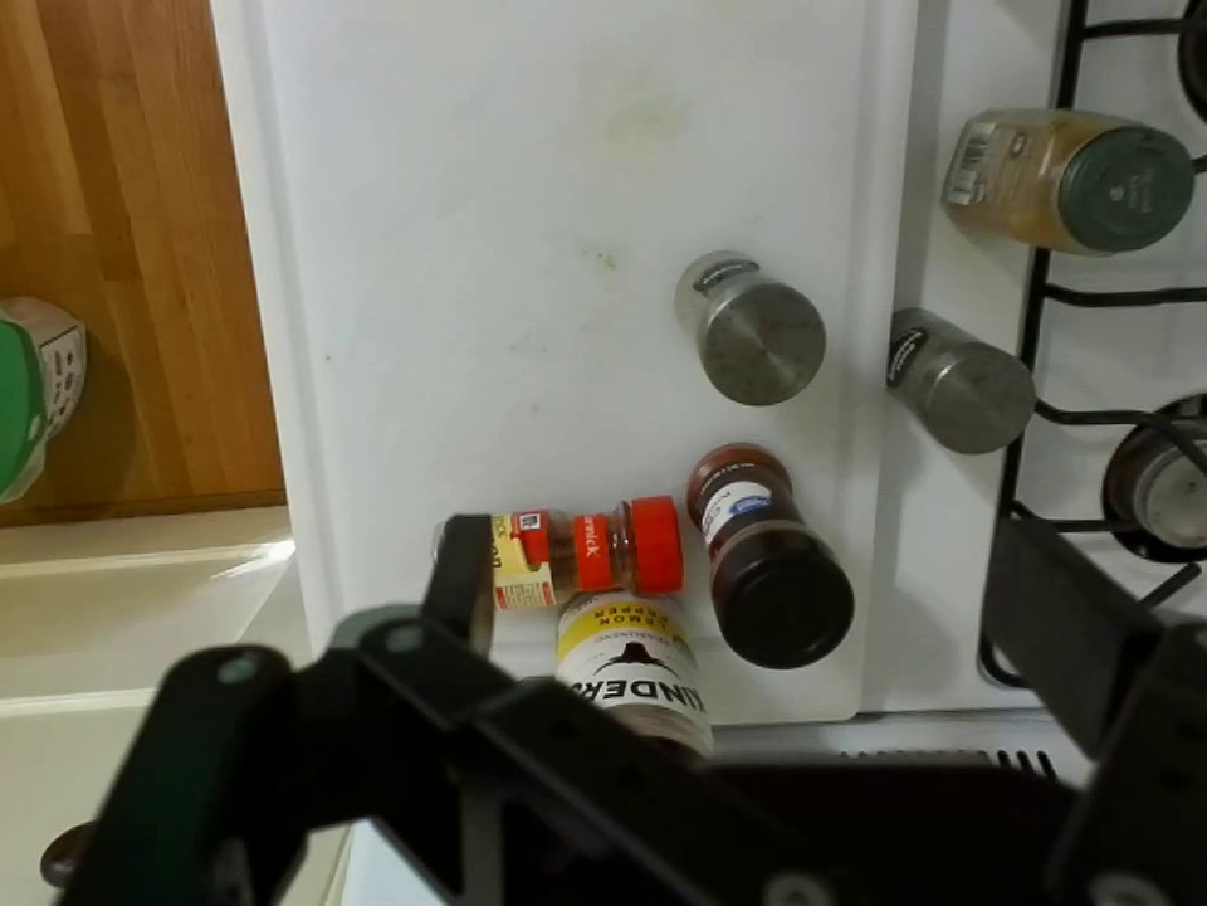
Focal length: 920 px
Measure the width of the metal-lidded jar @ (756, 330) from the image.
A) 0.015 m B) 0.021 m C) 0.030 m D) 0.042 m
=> D
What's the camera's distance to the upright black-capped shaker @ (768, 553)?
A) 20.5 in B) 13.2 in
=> B
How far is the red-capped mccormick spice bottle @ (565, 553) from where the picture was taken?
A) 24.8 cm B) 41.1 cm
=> B
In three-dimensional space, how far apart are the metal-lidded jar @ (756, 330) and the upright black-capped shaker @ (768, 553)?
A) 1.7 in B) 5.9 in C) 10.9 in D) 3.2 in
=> D
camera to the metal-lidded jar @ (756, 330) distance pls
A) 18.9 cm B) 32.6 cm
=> B
